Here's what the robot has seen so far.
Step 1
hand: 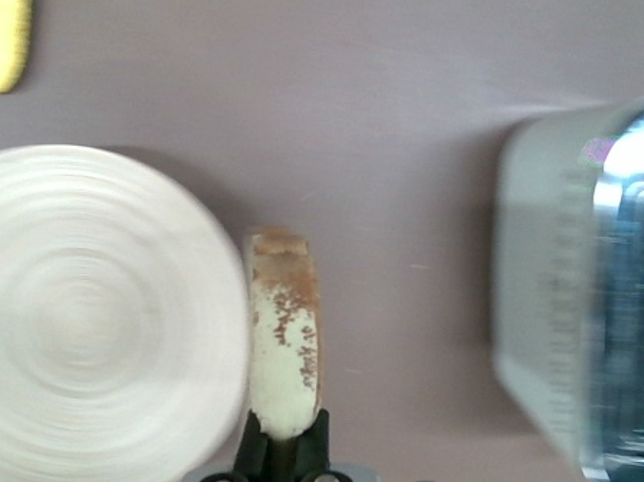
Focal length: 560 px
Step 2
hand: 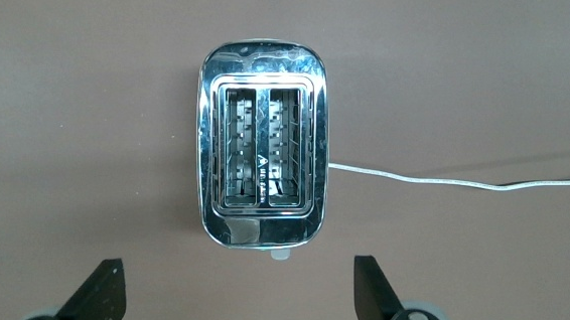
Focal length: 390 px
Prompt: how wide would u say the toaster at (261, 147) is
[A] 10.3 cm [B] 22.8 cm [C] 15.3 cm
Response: C

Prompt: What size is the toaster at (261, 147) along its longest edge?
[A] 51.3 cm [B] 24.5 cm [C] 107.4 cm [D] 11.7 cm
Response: B

